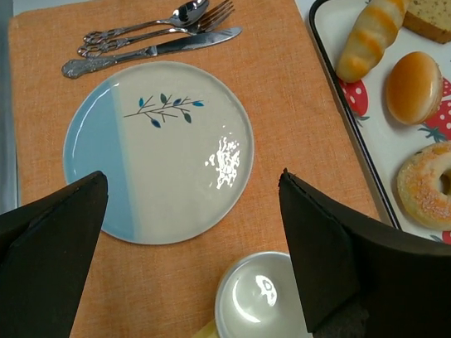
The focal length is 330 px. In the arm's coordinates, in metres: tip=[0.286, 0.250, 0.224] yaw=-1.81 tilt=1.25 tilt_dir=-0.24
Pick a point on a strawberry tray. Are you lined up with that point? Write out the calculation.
Strawberry tray: at (384, 142)
Going straight down, the gripper lands at: (200, 226)
Gap right in the image ≈ 0.206 m
Gap up in the image ≈ 0.095 m
Image right, in the arm's axes = (cos(yaw), sin(yaw)) = (cos(-1.81), sin(-1.81)) = (-0.237, -0.972)
Image up, in the arm's axes = (-sin(yaw), cos(yaw)) = (0.972, -0.237)
Move = gap right × image right + gap up × image up = 0.206 × (-0.237, -0.972) + 0.095 × (0.972, -0.237) = (0.044, -0.223) m
Target = tip + move = (0.286, 0.250) + (0.044, -0.223) = (0.330, 0.027) m
Distance to move = √(0.044² + (-0.223)²) = 0.227 m
Lined up (within 0.02 m)? 0.227 ≥ 0.02, so no
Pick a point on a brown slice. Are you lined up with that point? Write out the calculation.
Brown slice: at (439, 11)
Going straight down, the gripper lands at: (200, 226)
Gap right in the image ≈ 0.286 m
Gap up in the image ≈ 0.253 m
Image right, in the arm's axes = (cos(yaw), sin(yaw)) = (cos(-1.81), sin(-1.81)) = (-0.237, -0.972)
Image up, in the arm's axes = (-sin(yaw), cos(yaw)) = (0.972, -0.237)
Move = gap right × image right + gap up × image up = 0.286 × (-0.237, -0.972) + 0.253 × (0.972, -0.237) = (0.178, -0.338) m
Target = tip + move = (0.286, 0.250) + (0.178, -0.338) = (0.464, -0.088) m
Distance to move = √(0.178² + (-0.338)²) = 0.382 m
Lined up (within 0.02 m)? 0.382 ≥ 0.02, so no
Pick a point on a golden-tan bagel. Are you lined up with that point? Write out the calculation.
Golden-tan bagel: at (434, 182)
Going straight down, the gripper lands at: (200, 226)
Gap right in the image ≈ 0.230 m
Gap up in the image ≈ 0.041 m
Image right, in the arm's axes = (cos(yaw), sin(yaw)) = (cos(-1.81), sin(-1.81)) = (-0.237, -0.972)
Image up, in the arm's axes = (-sin(yaw), cos(yaw)) = (0.972, -0.237)
Move = gap right × image right + gap up × image up = 0.230 × (-0.237, -0.972) + 0.041 × (0.972, -0.237) = (-0.015, -0.233) m
Target = tip + move = (0.286, 0.250) + (-0.015, -0.233) = (0.271, 0.017) m
Distance to move = √((-0.015)² + (-0.233)²) = 0.233 m
Lined up (within 0.02 m)? 0.233 ≥ 0.02, so no
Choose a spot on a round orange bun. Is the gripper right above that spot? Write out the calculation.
Round orange bun: at (414, 85)
Going straight down, the gripper lands at: (200, 226)
Gap right in the image ≈ 0.226 m
Gap up in the image ≈ 0.144 m
Image right, in the arm's axes = (cos(yaw), sin(yaw)) = (cos(-1.81), sin(-1.81)) = (-0.237, -0.972)
Image up, in the arm's axes = (-sin(yaw), cos(yaw)) = (0.972, -0.237)
Move = gap right × image right + gap up × image up = 0.226 × (-0.237, -0.972) + 0.144 × (0.972, -0.237) = (0.086, -0.254) m
Target = tip + move = (0.286, 0.250) + (0.086, -0.254) = (0.372, -0.004) m
Distance to move = √(0.086² + (-0.254)²) = 0.268 m
Lined up (within 0.02 m)? 0.268 ≥ 0.02, so no
